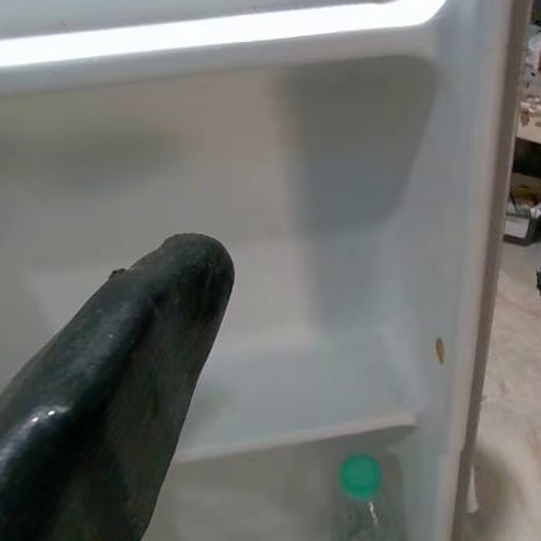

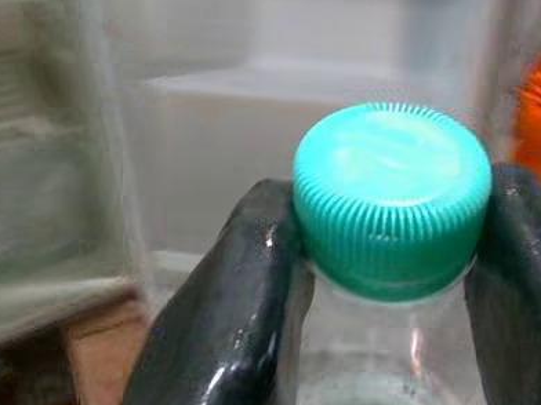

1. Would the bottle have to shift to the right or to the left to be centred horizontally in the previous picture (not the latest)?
left
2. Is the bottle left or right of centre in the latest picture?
right
